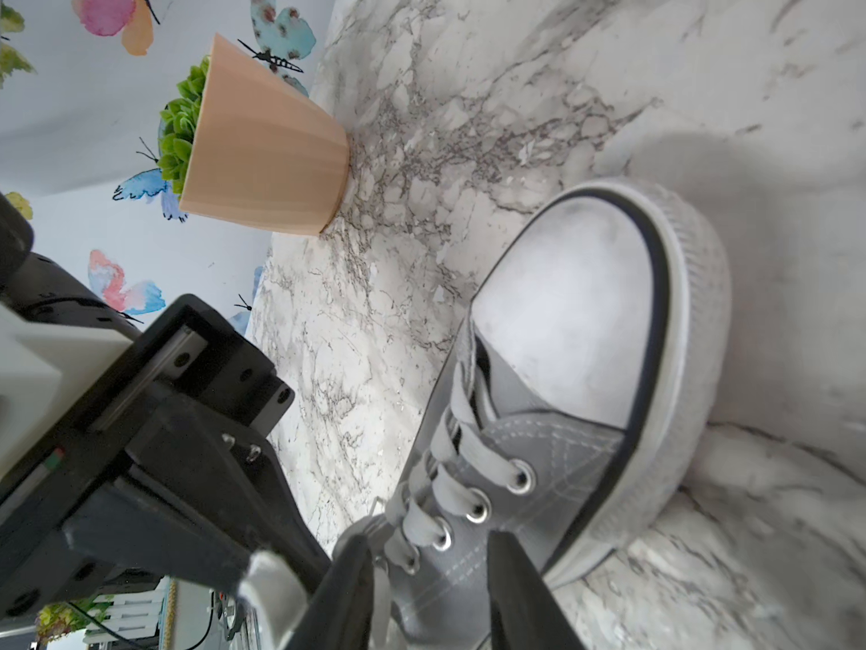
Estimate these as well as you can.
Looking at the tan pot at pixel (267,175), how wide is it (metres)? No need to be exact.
0.12m
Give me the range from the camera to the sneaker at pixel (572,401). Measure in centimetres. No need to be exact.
10cm
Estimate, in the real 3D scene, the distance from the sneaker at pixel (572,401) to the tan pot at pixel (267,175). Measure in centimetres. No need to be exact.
31cm
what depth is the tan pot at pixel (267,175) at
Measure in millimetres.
318mm
